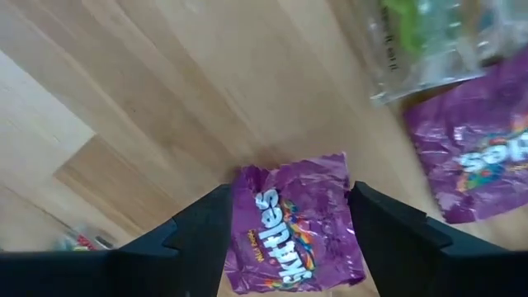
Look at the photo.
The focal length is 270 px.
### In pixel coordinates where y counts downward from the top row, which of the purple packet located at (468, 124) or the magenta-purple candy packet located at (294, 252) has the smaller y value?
The purple packet.

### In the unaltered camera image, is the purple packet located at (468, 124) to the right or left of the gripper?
Right.

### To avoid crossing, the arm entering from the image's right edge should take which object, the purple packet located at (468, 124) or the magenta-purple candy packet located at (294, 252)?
The purple packet.

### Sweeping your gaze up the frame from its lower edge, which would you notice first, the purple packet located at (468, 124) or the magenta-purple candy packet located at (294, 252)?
The magenta-purple candy packet.

